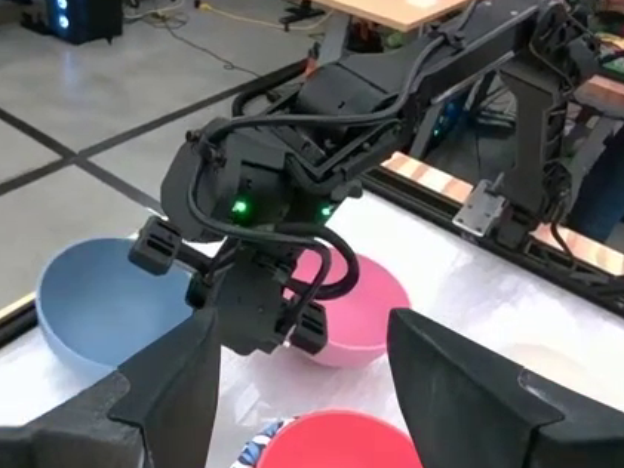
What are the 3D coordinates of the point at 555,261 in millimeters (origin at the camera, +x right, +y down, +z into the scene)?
(365, 42, 767)

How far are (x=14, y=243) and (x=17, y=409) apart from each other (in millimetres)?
1751

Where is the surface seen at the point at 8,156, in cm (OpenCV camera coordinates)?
(-158.9, -41.0, 235.4)

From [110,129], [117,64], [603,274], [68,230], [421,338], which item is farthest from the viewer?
[117,64]

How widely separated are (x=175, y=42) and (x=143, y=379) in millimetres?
4781

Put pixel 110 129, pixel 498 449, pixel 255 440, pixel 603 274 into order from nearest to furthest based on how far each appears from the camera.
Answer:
pixel 498 449
pixel 255 440
pixel 603 274
pixel 110 129

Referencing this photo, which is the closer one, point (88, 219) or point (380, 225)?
point (380, 225)

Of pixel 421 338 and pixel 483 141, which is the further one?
pixel 483 141

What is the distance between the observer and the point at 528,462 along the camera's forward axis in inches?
2.42

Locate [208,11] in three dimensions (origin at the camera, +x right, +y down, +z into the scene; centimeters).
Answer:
(-112.7, -240.5, 514.1)

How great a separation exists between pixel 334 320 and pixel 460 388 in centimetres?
50.6

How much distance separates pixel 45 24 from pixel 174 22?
1308mm

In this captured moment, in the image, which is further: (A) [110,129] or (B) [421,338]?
(A) [110,129]

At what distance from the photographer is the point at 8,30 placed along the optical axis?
3.733m

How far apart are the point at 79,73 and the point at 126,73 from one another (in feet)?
1.125

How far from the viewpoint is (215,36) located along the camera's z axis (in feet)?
15.422

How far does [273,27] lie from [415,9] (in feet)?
10.819

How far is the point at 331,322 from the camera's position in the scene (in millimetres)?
577

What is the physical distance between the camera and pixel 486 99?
137.10 inches

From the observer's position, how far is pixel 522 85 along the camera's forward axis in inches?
21.05

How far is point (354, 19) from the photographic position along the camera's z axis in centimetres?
282.1

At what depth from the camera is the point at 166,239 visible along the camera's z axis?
0.373 metres

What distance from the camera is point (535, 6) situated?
1.485 feet
